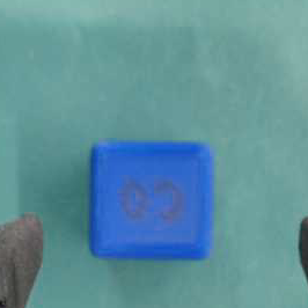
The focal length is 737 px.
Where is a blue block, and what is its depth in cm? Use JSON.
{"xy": [150, 198], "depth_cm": 24.0}
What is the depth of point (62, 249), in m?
0.281
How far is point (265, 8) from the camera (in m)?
0.283
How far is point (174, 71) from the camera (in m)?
0.282
